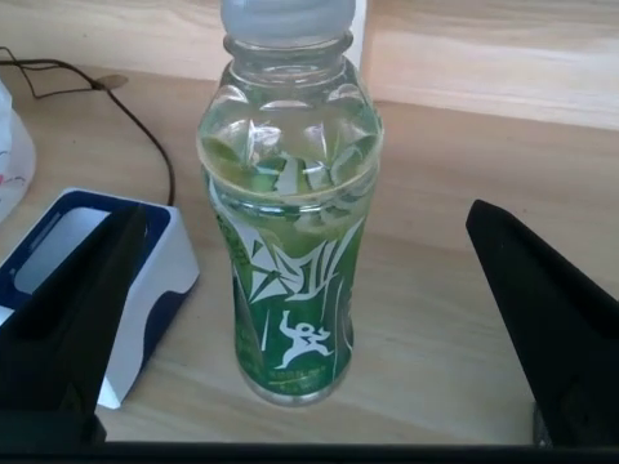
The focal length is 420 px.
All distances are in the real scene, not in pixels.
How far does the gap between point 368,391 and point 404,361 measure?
30 millimetres

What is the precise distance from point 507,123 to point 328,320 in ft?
1.180

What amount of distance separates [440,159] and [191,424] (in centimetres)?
31.2

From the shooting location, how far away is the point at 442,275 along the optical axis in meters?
0.307

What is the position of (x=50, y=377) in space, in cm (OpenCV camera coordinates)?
(-4.4, 2.5, 6.8)

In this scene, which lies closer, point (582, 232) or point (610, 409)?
point (610, 409)

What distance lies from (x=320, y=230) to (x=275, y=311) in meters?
0.056

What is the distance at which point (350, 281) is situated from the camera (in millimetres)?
190

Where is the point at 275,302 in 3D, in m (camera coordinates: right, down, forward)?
(-0.015, 0.030, 0.179)

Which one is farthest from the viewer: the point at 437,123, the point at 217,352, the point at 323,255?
the point at 437,123

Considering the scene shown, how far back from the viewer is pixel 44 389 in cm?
6.6

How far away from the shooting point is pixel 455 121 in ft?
1.483

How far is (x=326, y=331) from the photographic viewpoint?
0.199 metres

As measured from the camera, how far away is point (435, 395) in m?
0.243

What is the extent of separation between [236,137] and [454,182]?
0.983 ft

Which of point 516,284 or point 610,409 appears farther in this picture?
point 516,284

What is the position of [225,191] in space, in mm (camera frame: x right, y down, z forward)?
(-27, -13, 132)

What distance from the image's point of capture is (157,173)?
40.1 cm

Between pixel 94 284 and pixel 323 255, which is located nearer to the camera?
pixel 94 284

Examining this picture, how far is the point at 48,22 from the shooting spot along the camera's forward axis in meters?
0.518

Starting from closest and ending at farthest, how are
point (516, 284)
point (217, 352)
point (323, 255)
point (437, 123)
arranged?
point (516, 284) < point (323, 255) < point (217, 352) < point (437, 123)

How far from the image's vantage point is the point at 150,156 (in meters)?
0.419

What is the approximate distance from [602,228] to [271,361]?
0.297 meters
